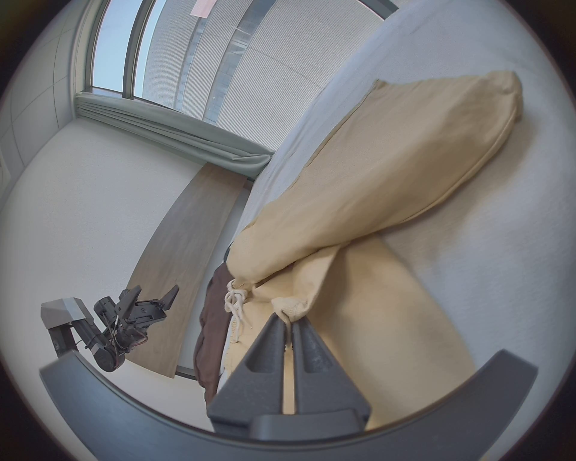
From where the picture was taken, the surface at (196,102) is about 35.1 inches away.
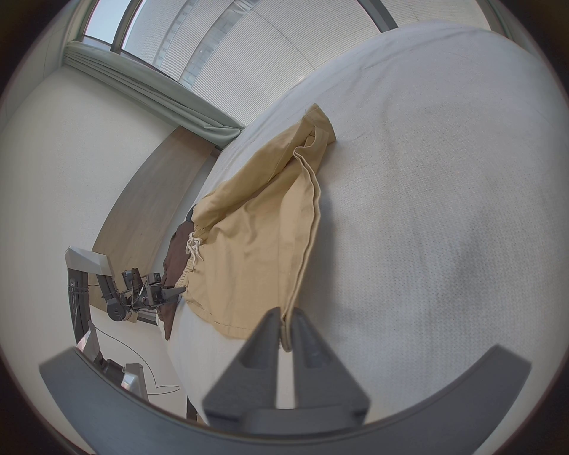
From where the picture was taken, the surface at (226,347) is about 6.5 inches away.
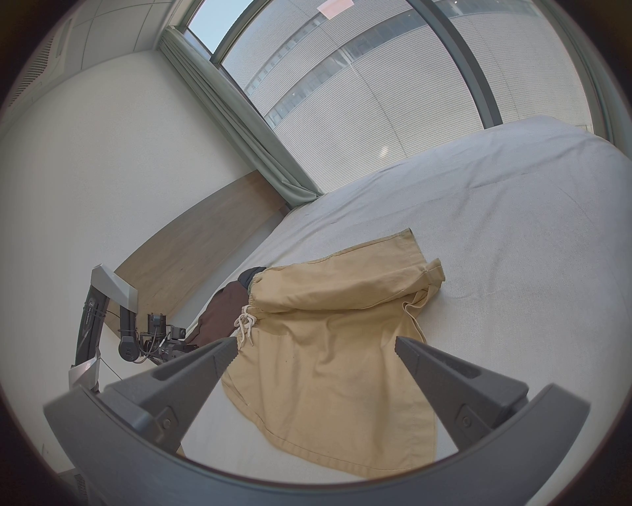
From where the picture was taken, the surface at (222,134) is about 43.9 inches away.
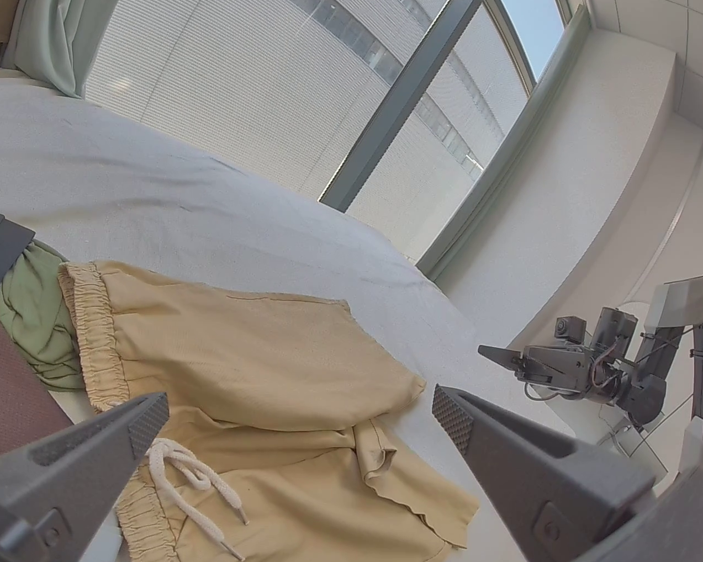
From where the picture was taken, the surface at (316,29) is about 36.4 inches away.
